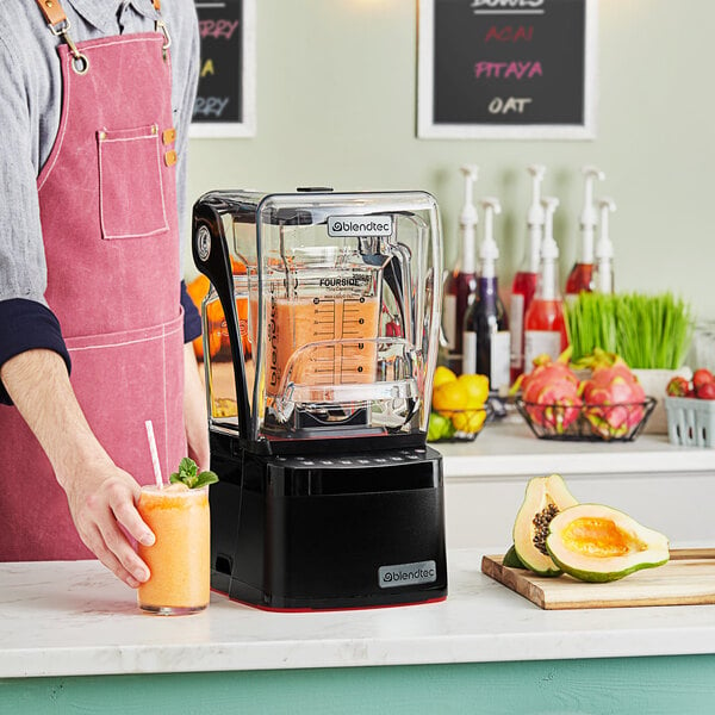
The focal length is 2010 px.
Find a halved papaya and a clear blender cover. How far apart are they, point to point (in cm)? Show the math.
Halved papaya: at (603, 543), depth ≈ 215.7 cm
Clear blender cover: at (330, 314), depth ≈ 213.6 cm
Offset across the image ≈ 38.3 cm
Depth offset = 215.7 - 213.6 = 2.1 cm
Distance = √(offset across the image² + depth offset²) = √(38.3² + 2.1²) = 38.4 cm
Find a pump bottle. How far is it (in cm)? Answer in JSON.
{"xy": [526, 274], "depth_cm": 367.4}
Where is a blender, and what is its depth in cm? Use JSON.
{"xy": [324, 396], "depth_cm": 213.8}
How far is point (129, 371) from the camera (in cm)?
265.2
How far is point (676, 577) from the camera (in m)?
2.138
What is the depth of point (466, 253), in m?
3.617
